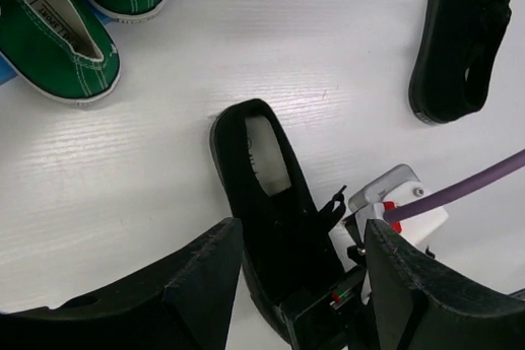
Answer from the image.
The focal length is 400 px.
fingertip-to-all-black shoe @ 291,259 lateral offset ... 0.017 metres left.
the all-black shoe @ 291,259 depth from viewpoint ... 0.340 metres.
